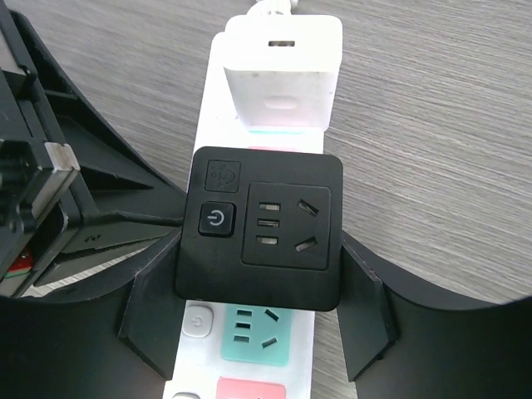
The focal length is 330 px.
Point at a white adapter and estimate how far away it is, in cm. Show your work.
Pixel: (281, 61)
Opposite edges: (225, 73), (338, 73)
Size in pixels = 338 - 225 = 113 px
Real size ~ 4.8 cm
Depth = focal length * real size / size in pixels = 330 * 4.8 / 113 = 14.0 cm
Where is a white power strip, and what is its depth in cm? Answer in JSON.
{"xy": [204, 376], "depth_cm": 15.8}
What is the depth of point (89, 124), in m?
0.140
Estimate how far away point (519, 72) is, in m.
0.228
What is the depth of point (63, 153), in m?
0.086
